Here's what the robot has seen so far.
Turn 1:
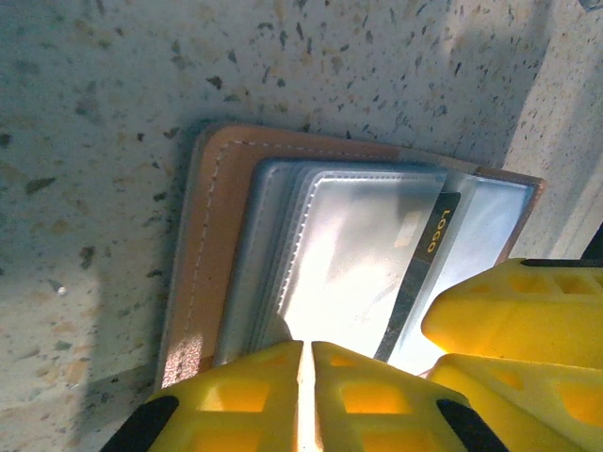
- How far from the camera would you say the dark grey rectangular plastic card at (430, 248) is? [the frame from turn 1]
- 115 millimetres from the camera.
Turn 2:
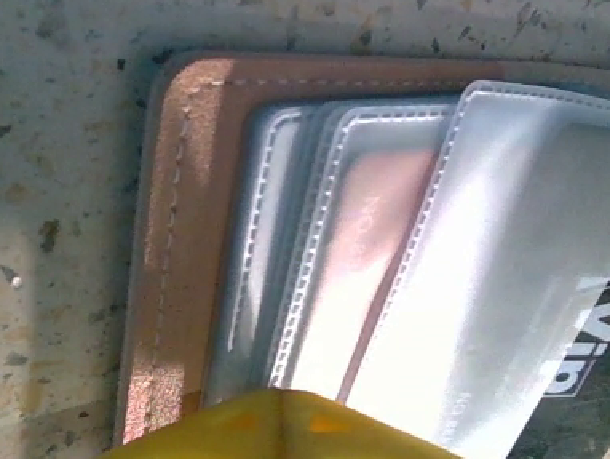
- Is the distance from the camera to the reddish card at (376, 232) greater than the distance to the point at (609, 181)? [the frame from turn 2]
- nope
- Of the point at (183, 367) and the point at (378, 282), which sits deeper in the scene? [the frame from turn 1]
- Farther: the point at (378, 282)
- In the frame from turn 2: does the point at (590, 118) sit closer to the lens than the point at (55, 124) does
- nope
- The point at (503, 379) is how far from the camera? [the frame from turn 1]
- It's 77 millimetres away.
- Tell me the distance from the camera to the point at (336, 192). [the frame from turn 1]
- That's 73 millimetres.
